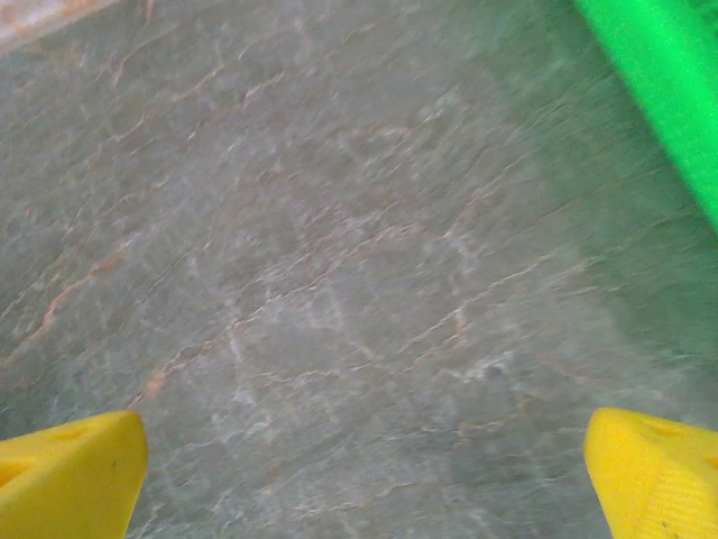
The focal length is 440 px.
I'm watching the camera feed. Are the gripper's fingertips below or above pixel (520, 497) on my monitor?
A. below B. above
B
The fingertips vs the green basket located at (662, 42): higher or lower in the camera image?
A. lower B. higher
A
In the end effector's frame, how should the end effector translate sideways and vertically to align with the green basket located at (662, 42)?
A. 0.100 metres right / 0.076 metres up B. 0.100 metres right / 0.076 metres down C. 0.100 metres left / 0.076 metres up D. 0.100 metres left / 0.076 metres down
A
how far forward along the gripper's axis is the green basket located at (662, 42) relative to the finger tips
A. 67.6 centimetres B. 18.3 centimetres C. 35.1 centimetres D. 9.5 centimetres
D
